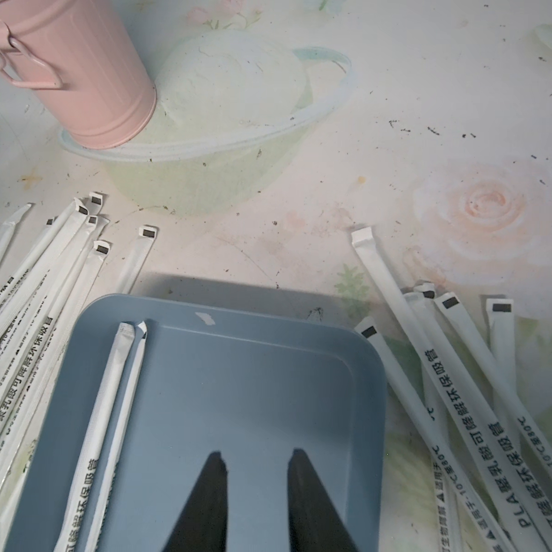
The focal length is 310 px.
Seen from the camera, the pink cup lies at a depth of twenty-one centimetres.
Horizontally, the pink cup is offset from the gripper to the left.
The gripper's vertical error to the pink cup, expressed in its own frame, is thirteen centimetres up.
